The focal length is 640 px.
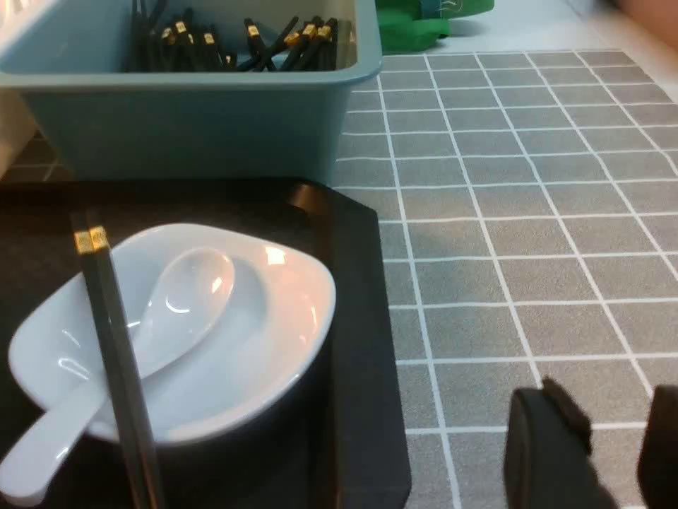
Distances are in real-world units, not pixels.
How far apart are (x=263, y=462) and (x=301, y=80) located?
194 mm

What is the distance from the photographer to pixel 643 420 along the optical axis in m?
0.272

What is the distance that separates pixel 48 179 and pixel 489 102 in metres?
0.332

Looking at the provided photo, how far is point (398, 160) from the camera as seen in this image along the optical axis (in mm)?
449

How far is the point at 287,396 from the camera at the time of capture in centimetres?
28.5

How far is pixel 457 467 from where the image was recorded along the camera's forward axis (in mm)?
258

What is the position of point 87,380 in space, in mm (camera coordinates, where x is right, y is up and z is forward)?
(-105, -53, 271)

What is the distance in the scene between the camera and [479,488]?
250 millimetres

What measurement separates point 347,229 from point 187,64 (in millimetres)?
262

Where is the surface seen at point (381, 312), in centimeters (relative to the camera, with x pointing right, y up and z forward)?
(1.9, -2.6, 29.2)

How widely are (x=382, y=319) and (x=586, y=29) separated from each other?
48.4 cm

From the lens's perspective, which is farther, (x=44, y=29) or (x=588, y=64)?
(x=588, y=64)

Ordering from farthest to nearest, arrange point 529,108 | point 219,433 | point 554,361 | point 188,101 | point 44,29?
point 529,108
point 44,29
point 188,101
point 554,361
point 219,433

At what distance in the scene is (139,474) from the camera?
9.56 inches

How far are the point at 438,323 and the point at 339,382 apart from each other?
0.081m

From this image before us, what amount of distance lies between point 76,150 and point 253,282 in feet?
0.533

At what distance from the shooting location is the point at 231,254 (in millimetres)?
321

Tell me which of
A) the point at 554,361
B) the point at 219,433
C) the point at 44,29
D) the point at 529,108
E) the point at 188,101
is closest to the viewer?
the point at 219,433

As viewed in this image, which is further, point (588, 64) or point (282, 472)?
point (588, 64)

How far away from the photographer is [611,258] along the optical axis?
35.7cm

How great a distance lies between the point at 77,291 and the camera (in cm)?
31.3

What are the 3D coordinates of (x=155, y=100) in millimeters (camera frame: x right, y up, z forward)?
(-100, 84, 358)

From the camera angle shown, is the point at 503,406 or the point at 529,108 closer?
the point at 503,406
